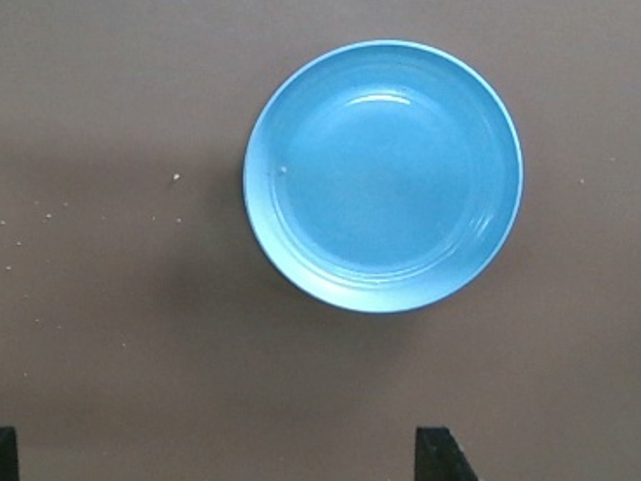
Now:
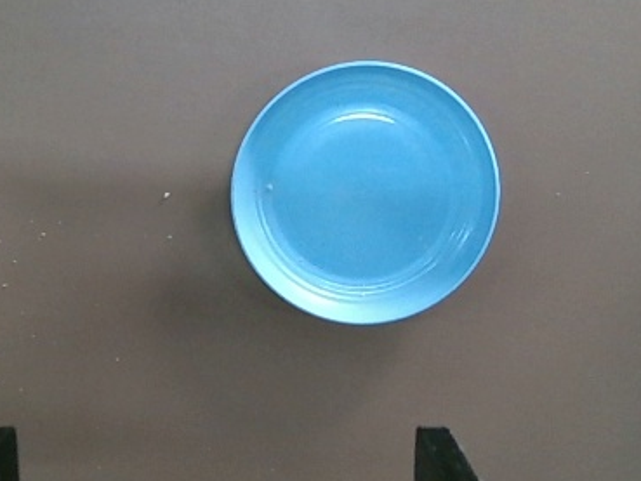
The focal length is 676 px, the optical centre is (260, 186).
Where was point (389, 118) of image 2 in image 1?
[409, 100]
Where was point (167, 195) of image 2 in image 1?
[177, 177]
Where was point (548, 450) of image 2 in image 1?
[563, 443]
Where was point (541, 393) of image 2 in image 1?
[558, 385]
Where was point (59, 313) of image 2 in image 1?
[65, 297]
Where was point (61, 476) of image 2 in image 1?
[66, 463]
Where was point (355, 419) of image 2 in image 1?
[366, 409]
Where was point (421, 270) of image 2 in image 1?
[438, 257]
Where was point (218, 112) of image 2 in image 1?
[230, 91]
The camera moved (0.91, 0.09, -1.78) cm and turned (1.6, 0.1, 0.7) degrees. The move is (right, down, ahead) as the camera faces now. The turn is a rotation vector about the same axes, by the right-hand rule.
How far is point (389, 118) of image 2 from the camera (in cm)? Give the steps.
Same point in image 1: (409, 100)
Lens distortion: small
Without the rotation = (409, 100) rotated by (-1.6, -0.1, -0.7) degrees = (406, 117)
Disparity in x = 406 − 389 = 17 px
Pixels from centre = 406 − 260 = 146 px
Depth = (focal length × move right − pixels from centre × move ahead) / disparity = (676 × 0.91 − 146 × (-1.78)) / 17 = (615.16 − (-259.88)) / 17 = 875.04 / 17 = 51.5 cm
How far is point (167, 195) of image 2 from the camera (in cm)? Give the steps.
Same point in image 1: (177, 177)
Lens distortion: small
Without the rotation = (177, 177) rotated by (-1.6, -0.1, -0.7) degrees = (176, 197)
Disparity in x = 176 − 167 = 9 px, too small to triangulate
Estimated depth ≈ 52.5 cm
